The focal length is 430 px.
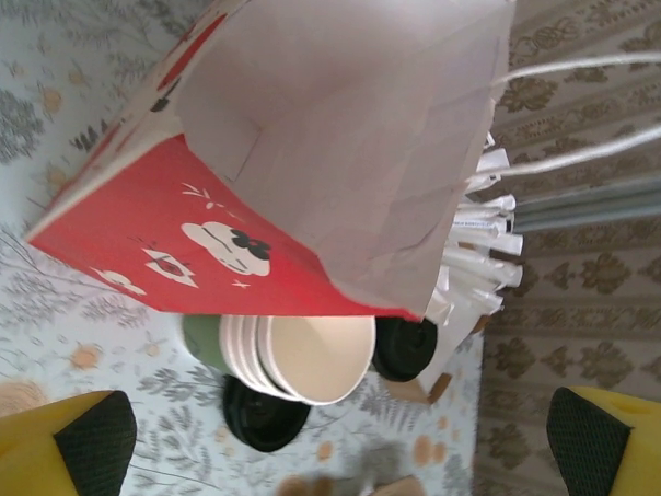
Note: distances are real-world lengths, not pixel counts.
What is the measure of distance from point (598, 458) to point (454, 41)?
0.824 feet

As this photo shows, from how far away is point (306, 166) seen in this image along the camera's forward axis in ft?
1.073

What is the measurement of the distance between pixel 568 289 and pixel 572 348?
97mm

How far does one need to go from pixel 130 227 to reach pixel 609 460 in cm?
18.7

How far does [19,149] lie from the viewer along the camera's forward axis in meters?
0.299

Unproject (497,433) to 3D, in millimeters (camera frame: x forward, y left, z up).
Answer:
(697, -276, -307)

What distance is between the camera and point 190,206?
149 millimetres

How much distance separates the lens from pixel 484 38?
0.807ft

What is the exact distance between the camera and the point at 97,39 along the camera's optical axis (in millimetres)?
342

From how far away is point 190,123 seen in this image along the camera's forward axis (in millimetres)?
389

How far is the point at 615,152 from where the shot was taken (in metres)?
0.592

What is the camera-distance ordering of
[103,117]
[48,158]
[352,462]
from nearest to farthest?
[48,158] < [103,117] < [352,462]

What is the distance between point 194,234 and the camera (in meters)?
0.177

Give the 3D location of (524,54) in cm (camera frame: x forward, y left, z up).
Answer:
(46.4, -21.3, 21.2)

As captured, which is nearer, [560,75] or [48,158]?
[48,158]

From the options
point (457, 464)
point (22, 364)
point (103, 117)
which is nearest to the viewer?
point (22, 364)

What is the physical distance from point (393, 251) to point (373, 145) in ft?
0.335

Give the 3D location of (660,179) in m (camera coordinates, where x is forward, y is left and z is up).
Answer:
(0.623, -0.488, 0.102)

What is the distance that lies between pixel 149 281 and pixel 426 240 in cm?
18.0

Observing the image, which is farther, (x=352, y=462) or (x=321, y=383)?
(x=352, y=462)

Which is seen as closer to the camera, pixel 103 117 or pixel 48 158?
pixel 48 158

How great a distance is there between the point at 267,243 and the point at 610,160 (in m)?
0.635

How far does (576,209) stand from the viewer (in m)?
0.712
